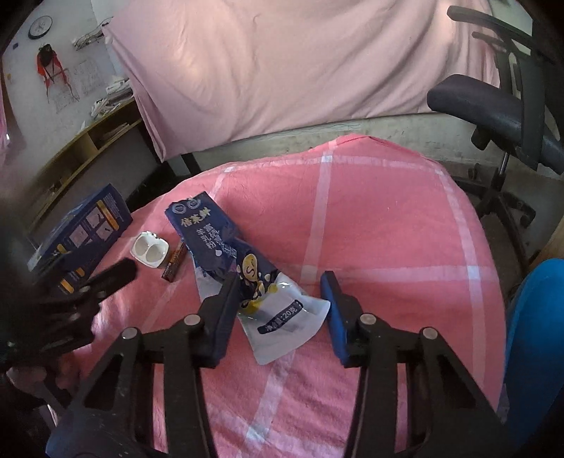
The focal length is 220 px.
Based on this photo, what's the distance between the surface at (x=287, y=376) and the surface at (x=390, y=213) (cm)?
11.5 centimeters
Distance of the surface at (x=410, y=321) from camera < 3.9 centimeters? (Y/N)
N
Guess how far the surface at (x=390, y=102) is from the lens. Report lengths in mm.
Roughly 733 millimeters from the viewpoint.
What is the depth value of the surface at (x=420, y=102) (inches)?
The depth is 26.4 inches.
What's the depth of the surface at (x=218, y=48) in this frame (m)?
The camera is 0.727 meters from the surface at (x=218, y=48).
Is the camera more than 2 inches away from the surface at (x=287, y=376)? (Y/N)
Y
